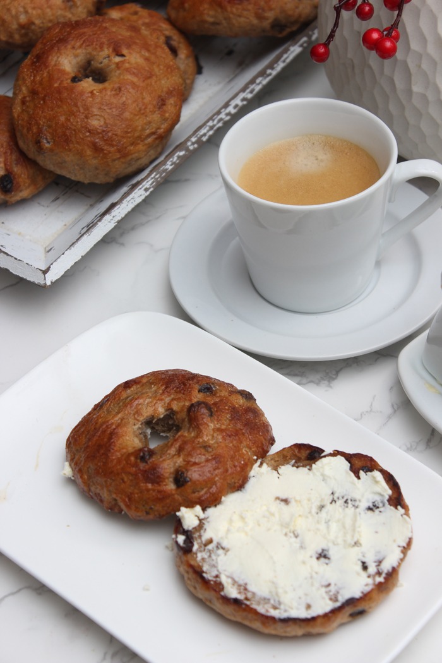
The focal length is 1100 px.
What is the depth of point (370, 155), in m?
0.49
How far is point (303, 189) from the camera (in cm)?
48.4
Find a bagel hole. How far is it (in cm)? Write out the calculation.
Pixel: (158, 429)
Opposite edges: (143, 438), (175, 420)
Size in the image = sqrt((175 - 143)**2 + (438 - 420)**2) = 37 px
Actual size ~ 1.5 cm
Depth = focal length * actual size / size in the image = 1100 * 1.5 / 37 = 44.6 cm
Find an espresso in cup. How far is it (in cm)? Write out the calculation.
Pixel: (308, 171)
Opposite edges: (238, 175), (378, 167)
Size in the image = sqrt((378 - 238)**2 + (175 - 167)**2) = 140 px
Actual size ~ 6.3 cm
Depth = focal length * actual size / size in the image = 1100 * 6.3 / 140 = 49.5 cm
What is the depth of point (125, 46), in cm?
55.3
